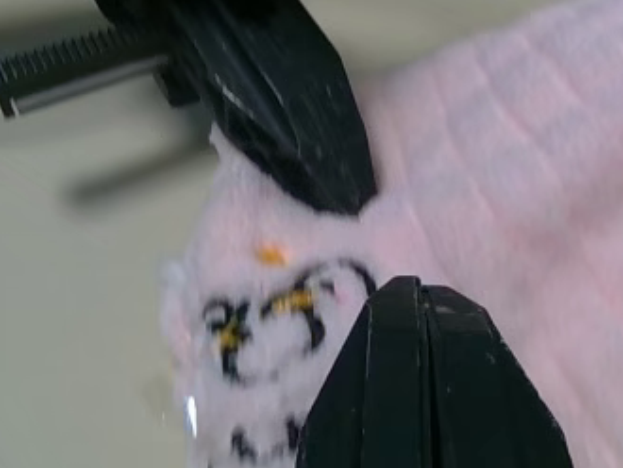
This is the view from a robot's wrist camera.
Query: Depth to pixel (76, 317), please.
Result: 182 millimetres
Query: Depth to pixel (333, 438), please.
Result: 86 millimetres
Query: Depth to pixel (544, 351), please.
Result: 122 millimetres
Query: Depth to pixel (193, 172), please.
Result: 220 millimetres
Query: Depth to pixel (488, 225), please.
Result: 145 millimetres
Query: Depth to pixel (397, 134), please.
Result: 178 millimetres
